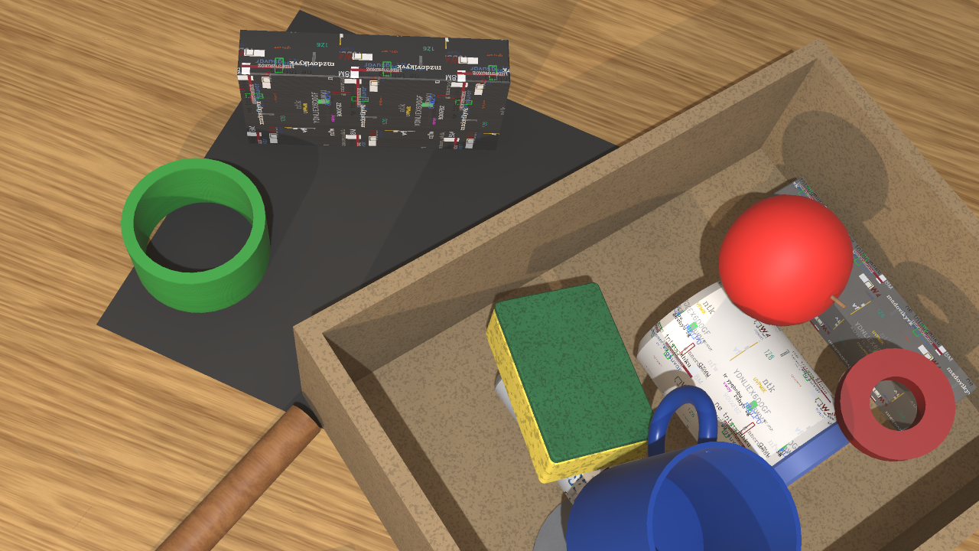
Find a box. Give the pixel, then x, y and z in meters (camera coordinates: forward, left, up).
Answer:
[372, 89], at (0.757, 0.078, 0.124)

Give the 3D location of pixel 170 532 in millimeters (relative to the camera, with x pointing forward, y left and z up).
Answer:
(698, 197, -158)

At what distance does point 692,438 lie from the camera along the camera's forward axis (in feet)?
2.48

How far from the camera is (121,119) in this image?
813mm

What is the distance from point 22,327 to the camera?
2.434 feet

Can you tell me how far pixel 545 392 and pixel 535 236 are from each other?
0.11 metres

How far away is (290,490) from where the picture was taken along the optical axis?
0.72m

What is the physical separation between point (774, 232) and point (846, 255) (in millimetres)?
46

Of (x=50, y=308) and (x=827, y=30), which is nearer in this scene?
(x=50, y=308)

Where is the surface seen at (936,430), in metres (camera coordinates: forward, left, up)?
(0.661, -0.261, -0.090)

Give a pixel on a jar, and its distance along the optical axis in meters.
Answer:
[745, 382], 0.686 meters

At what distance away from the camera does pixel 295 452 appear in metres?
0.71

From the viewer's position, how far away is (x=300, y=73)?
74.0 centimetres

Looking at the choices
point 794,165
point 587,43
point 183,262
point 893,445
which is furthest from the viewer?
point 587,43

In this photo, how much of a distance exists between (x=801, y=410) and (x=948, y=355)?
14.7cm

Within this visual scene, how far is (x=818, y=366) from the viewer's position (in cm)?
78.7

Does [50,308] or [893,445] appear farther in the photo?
[50,308]

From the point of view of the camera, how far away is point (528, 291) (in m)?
0.79

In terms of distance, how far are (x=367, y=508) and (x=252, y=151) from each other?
27.2 cm
